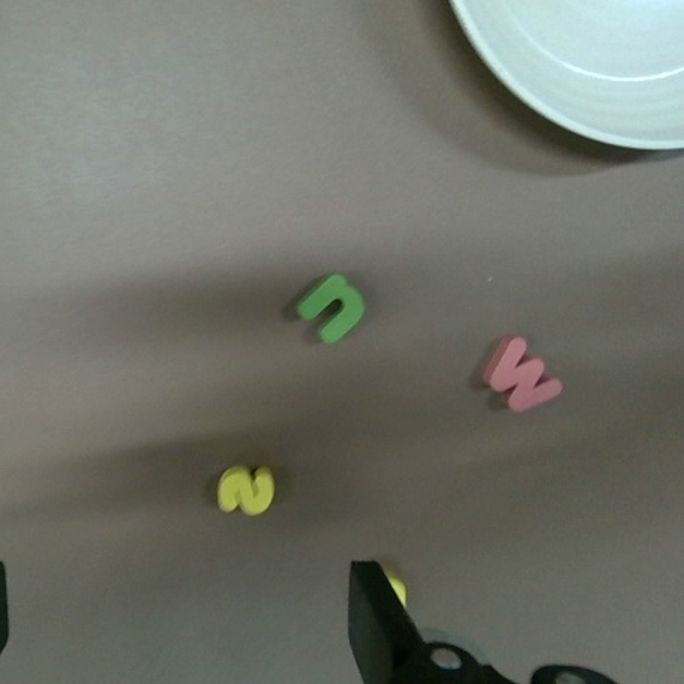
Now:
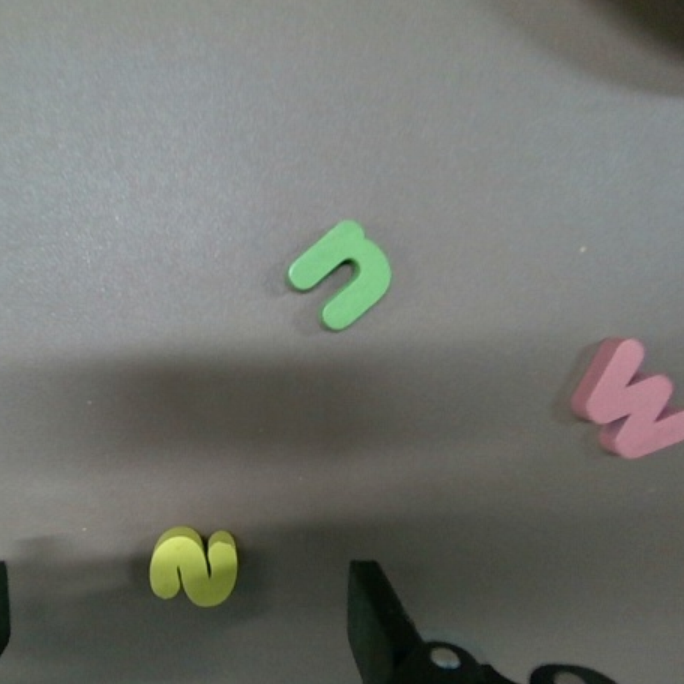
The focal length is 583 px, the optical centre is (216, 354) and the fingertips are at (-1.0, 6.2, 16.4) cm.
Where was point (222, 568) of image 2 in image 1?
[264, 491]
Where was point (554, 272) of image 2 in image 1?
[470, 295]
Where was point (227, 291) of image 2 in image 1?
[256, 317]
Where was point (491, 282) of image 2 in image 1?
[430, 304]
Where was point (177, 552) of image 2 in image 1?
[235, 483]
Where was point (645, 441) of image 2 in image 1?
[527, 400]
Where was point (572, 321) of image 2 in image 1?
[482, 326]
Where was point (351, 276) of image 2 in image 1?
[339, 309]
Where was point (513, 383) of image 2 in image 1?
[445, 367]
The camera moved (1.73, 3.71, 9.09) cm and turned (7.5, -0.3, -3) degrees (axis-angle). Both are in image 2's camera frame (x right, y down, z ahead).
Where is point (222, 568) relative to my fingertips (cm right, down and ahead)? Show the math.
Match in image 1: (264, 491)
Lens distortion: small
Corrected for the turn = (264, 491) rotated by (-7.5, 0.3, 3) degrees = (260, 577)
Parallax in x = 260 - 222 = 38 px
Pixels from centre = 260 - 216 = 44 px
Depth = (focal length · move right - pixels from centre · move ahead) / parallax = (583 · 1.73 - 44 · 9.09) / 38 = (1008.59 - 399.96) / 38 = 608.63 / 38 = 16.0 cm
Right of the camera = (x - centre x) · depth / focal length = (222 - 216) · 16.0 / 583 = 0.2 cm
Down from the camera = (y - centre y) · depth / focal length = (568 - 354) · 16.0 / 583 = 5.9 cm
Offset = (right, down, depth) - fingertips = (0.2, 5.9, 16.0) - (-1.0, 6.2, 16.4) = (1.2, -0.3, -0.4) cm
Between the fingers? yes
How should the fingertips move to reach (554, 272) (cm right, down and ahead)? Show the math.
Match in image 1: (470, 295)
Lens distortion: small
Corrected for the turn = (470, 295) rotated by (-7.5, 0.3, 3) degrees = (474, 385)
Parallax in y = 385 - 272 = 113 px
Pixels from centre = 385 - 354 = 31 px
Depth = (focal length · move down - pixels from centre · move ahead) / parallax = (583 · 3.71 - 31 · 9.09) / 113 = (2162.93 - 281.79) / 113 = 1881.14 / 113 = 16.6 cm
Right of the camera = (x - centre x) · depth / focal length = (554 - 216) · 16.6 / 583 = 9.6 cm
Down from the camera = (y - centre y) · depth / focal length = (272 - 354) · 16.6 / 583 = -2.3 cm
Offset = (right, down, depth) - fingertips = (9.6, -2.3, 16.6) - (-1.0, 6.2, 16.4) = (10.6, -8.5, 0.2) cm
Between the fingers? no
